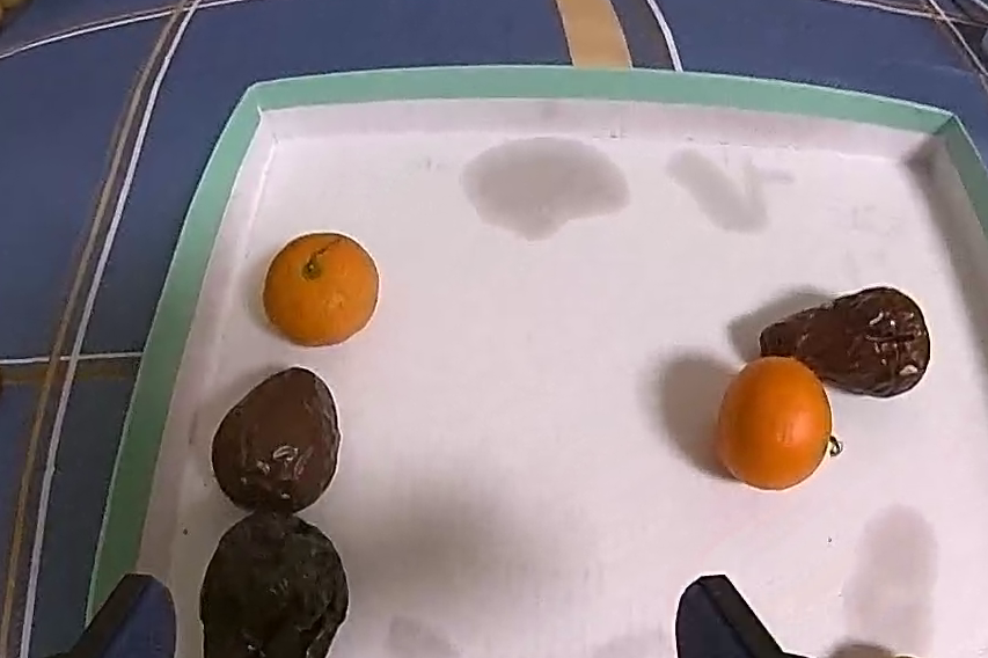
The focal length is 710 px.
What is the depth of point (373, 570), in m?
0.189
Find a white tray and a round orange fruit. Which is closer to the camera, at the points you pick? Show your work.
White tray: at (587, 246), depth ≈ 23.0 cm
Round orange fruit: at (323, 283), depth ≈ 20.2 cm
Comparison: 20.2 < 23.0
Closer to the camera: round orange fruit
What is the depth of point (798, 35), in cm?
27.3
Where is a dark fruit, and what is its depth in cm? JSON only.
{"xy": [272, 597], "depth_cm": 16.1}
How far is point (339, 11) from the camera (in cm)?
31.1
